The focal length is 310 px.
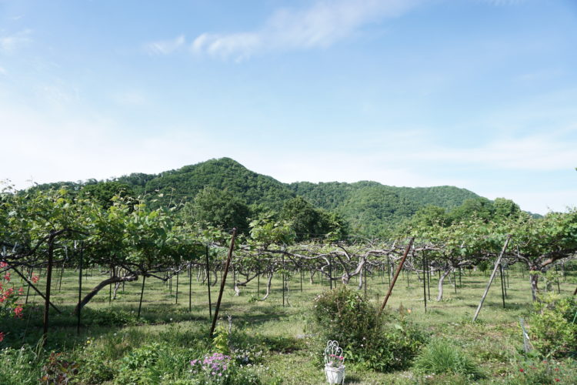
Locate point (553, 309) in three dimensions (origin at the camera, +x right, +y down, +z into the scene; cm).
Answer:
(623, 276, 721)

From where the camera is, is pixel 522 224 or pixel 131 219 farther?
pixel 522 224

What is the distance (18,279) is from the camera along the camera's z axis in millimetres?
22609

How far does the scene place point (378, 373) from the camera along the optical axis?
6.23 m

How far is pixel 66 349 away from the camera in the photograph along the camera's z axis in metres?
6.61

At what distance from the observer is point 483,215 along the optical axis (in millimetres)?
50250

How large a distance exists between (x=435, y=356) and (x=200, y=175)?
73.7m

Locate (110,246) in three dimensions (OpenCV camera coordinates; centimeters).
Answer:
(-545, 164, 938)

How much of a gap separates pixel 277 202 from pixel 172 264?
61133 millimetres

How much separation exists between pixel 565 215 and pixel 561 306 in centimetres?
569

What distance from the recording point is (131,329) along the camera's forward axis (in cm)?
837

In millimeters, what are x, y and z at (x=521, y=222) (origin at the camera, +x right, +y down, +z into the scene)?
(10419, 1322, 13672)

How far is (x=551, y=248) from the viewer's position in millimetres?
11797

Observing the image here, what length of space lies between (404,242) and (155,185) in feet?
202

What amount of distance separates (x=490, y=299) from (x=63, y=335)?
18572 millimetres

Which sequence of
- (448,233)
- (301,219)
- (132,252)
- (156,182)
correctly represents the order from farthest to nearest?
1. (156,182)
2. (301,219)
3. (448,233)
4. (132,252)

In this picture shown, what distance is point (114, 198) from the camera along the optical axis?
26.9 ft

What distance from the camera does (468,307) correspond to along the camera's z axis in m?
13.6

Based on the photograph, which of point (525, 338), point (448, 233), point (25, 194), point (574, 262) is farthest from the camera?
point (574, 262)

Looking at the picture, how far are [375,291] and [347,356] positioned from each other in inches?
518

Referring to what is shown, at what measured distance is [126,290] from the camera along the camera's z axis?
19812 millimetres

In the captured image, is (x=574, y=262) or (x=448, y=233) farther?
(x=574, y=262)

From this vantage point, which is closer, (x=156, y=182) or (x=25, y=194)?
(x=25, y=194)
